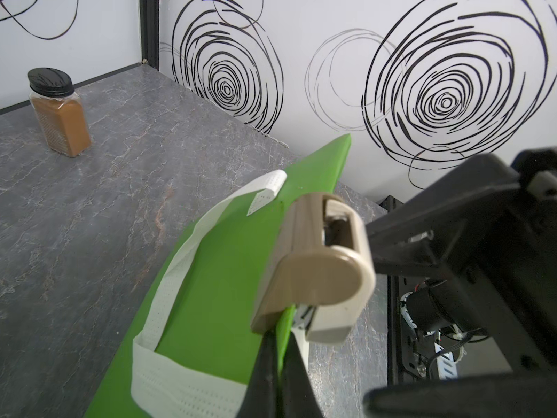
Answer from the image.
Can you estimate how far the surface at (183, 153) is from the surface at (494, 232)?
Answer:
approx 46.4 centimetres
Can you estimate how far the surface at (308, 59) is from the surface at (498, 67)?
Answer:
Close to 35.0 centimetres.
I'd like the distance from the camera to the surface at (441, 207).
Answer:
Close to 10.0 centimetres.
